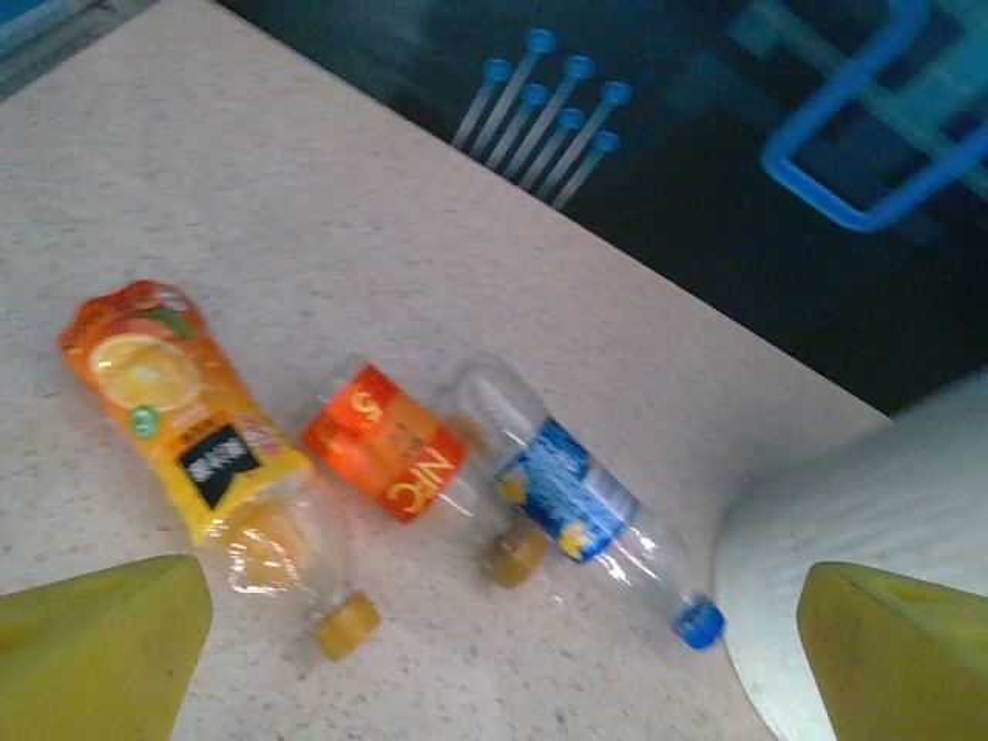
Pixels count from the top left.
Operator: To crop this photo so the red-orange label at x=385, y=448 stays in but the yellow-orange label at x=170, y=419 is cut off, which side should I trim from, right or left?
[A] right
[B] left
Robot: [B]
Operator: Turning the picture a quarter turn counterclockwise, is the yellow-orange label at x=170, y=419 then below or above the red-orange label at x=385, y=448?
[A] above
[B] below
Robot: [B]
